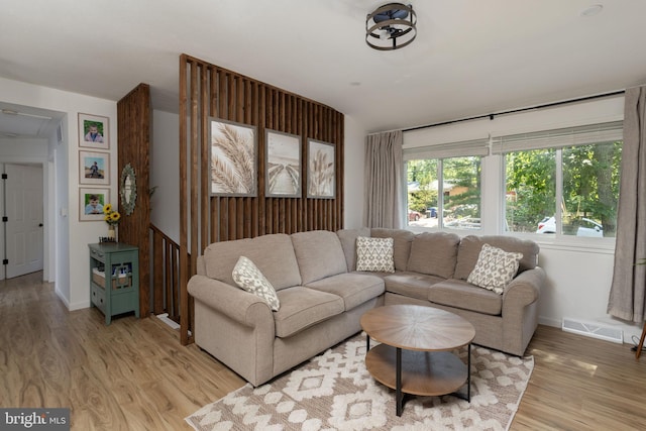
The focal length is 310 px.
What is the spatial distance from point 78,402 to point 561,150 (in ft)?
15.7

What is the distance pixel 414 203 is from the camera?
4.56 meters

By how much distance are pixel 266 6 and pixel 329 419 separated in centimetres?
251

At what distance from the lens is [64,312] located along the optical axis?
3.56 m

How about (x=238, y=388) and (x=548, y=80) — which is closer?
(x=238, y=388)

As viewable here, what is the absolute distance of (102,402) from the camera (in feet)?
6.41

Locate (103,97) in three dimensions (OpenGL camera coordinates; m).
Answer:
(-2.63, 1.41, -3.70)

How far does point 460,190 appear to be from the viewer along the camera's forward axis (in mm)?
4105

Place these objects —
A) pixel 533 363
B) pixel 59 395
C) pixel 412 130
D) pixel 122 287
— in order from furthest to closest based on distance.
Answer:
pixel 412 130, pixel 122 287, pixel 533 363, pixel 59 395

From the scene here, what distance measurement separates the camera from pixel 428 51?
8.00 feet

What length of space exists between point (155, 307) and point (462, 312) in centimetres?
325

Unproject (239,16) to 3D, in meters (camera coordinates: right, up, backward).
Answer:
(-0.54, 1.30, -2.02)

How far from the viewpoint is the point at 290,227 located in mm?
3629

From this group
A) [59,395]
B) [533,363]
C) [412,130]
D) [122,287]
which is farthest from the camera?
[412,130]

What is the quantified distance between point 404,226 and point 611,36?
291cm

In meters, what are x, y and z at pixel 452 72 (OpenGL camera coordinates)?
(1.17, 1.29, -2.79)

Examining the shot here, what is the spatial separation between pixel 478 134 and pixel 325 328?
3015 mm

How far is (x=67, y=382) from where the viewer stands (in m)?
2.16

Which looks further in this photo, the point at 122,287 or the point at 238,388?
the point at 122,287

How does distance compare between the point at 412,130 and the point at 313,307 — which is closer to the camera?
the point at 313,307

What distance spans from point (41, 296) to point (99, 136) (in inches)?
92.8

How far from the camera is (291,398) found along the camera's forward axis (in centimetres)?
200

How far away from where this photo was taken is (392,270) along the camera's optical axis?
373cm
